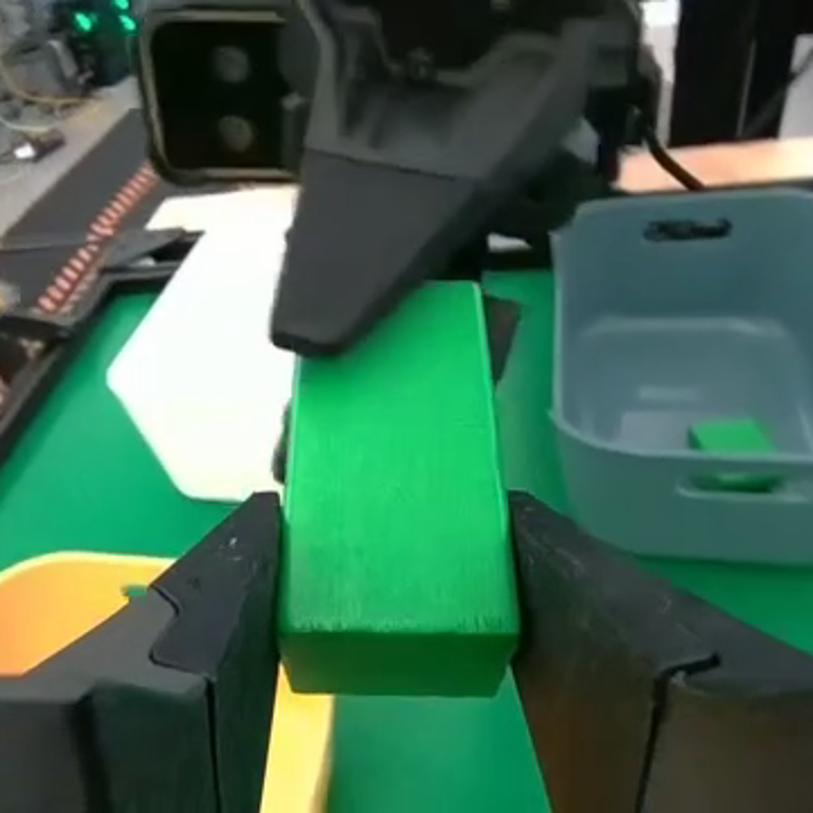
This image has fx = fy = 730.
Q1. I'm curious how long the green block located at 396,583 is.
(A) 56 mm
(B) 89 mm
A1. (A) 56 mm

Q2. Give me the width of the green block located at 396,583, please.
(A) 71 mm
(B) 28 mm
(C) 45 mm
(D) 113 mm
A2. (B) 28 mm

